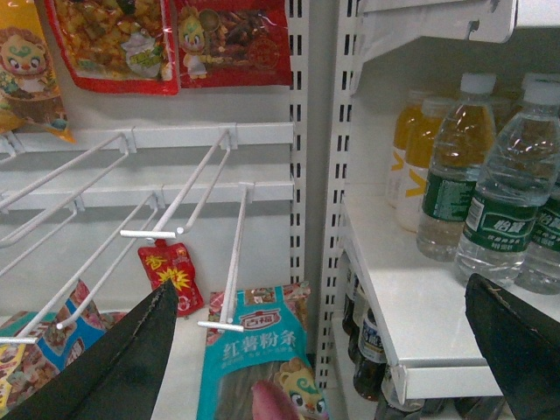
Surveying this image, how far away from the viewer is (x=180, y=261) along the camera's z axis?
0.64m

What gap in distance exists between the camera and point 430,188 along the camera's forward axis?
16.37 inches

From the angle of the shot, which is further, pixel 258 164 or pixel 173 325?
pixel 258 164

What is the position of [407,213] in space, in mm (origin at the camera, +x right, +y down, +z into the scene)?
(169, -7, 499)

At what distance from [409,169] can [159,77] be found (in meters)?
0.35

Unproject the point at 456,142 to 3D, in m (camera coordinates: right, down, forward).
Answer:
(0.180, -0.081, 0.376)

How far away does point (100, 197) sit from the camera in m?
0.55

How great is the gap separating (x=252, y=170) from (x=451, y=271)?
32.6 centimetres

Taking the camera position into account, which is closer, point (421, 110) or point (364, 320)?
point (421, 110)

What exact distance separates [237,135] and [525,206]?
0.37 meters

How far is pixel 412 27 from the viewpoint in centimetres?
29.0

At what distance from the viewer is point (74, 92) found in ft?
1.61

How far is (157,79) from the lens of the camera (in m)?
0.46

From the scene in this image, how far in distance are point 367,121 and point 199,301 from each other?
1.483 feet

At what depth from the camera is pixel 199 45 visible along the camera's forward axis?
1.432ft

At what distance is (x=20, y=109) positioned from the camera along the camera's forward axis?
0.45m

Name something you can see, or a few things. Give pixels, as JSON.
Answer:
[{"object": "peg hooks", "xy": [175, 200]}]

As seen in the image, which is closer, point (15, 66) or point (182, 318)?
point (15, 66)
